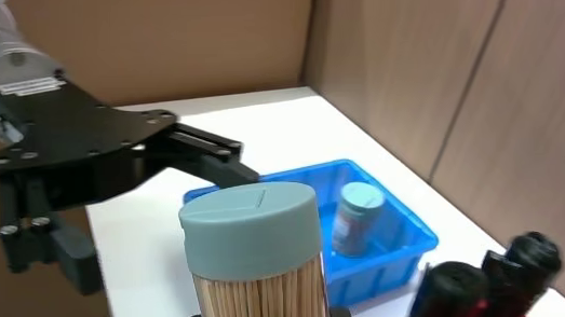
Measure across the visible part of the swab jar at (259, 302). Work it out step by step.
Real span ≈ 4.1 cm
Opposite edges: (201, 311), (324, 293)
Apparent span = √((324 − 201)² + (311 − 293)²) = 124 px
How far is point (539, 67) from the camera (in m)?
0.487
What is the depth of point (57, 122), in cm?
20.2
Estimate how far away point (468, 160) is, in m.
0.599
